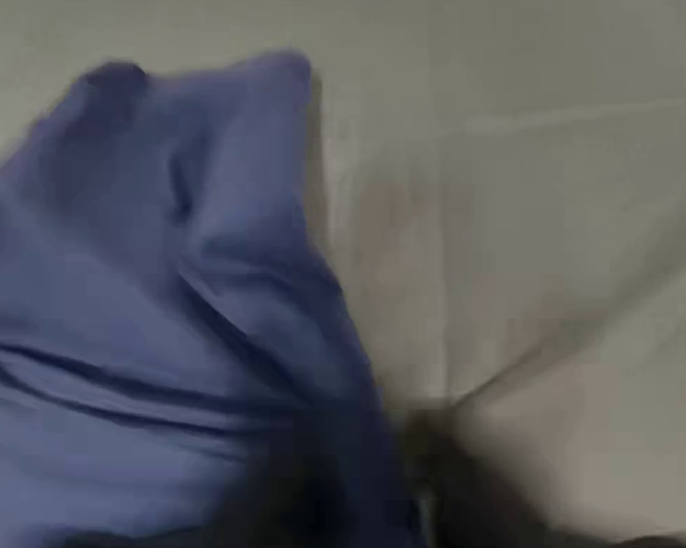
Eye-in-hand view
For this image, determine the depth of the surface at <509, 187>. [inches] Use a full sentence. The distance between the lens and the surface at <509, 187> is 7.3 in.
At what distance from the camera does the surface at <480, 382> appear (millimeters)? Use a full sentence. The depth of the surface at <480, 382> is 152 mm.
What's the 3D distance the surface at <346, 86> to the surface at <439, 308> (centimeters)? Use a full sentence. The estimated distance from the surface at <439, 308> to the surface at <346, 86> is 14.1 cm.
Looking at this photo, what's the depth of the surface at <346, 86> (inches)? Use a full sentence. The surface at <346, 86> appears at a camera distance of 8.6 in.
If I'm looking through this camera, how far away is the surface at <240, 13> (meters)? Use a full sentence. From the viewpoint of this photo, the surface at <240, 13> is 0.263 m away.
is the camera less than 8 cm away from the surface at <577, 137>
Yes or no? no
